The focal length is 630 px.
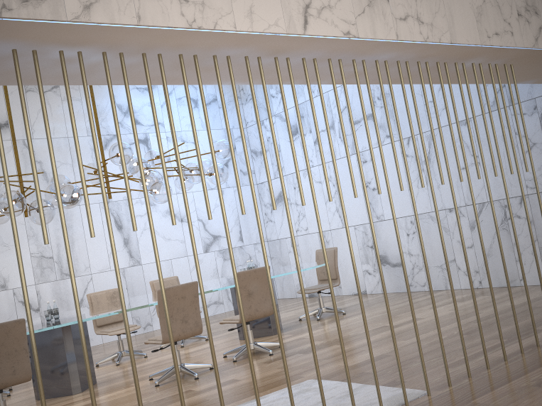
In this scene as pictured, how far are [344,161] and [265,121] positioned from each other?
240 centimetres

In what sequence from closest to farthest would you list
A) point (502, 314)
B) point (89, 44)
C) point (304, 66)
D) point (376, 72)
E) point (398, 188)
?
point (89, 44) → point (304, 66) → point (376, 72) → point (502, 314) → point (398, 188)

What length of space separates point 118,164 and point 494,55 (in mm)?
4126

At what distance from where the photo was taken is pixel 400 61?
16.7 feet

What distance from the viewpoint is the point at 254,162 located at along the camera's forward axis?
13569mm

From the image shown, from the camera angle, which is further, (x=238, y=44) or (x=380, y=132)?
(x=380, y=132)

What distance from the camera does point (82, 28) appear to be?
3.12 meters

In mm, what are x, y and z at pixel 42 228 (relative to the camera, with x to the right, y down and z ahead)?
(-1116, 123, 3033)

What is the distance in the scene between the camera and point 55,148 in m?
11.0

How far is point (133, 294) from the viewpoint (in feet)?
37.7

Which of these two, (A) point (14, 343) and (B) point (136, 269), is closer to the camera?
(A) point (14, 343)

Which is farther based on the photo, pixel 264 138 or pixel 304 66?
pixel 264 138

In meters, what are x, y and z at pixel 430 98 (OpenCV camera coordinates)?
(2.46, -1.62, 9.88)

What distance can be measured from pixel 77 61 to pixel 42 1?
674 millimetres

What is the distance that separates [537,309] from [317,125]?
4185 mm

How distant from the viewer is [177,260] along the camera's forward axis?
39.8 ft

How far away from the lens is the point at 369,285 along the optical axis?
1132 cm

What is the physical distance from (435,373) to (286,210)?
2.10 metres

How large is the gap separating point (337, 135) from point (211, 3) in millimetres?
8159

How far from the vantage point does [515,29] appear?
5.41m

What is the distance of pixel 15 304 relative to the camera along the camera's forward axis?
10212 millimetres

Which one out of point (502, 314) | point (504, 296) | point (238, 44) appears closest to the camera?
point (238, 44)

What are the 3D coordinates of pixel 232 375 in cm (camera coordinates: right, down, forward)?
(-39, 175, 635)
